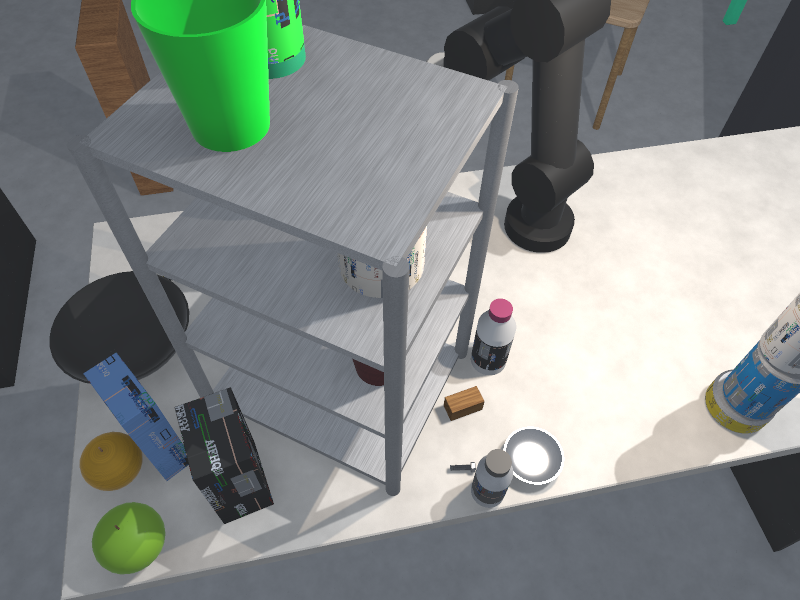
- Does the camera see the cup located at (212, 65) from a shorter distance than the box located at (223, 455)? True or false?
- True.
- i need the depth for the point at (453, 17)
- 2.967 m.
- how far between the cup located at (212, 65) and the can located at (759, 386)
- 0.732 m.
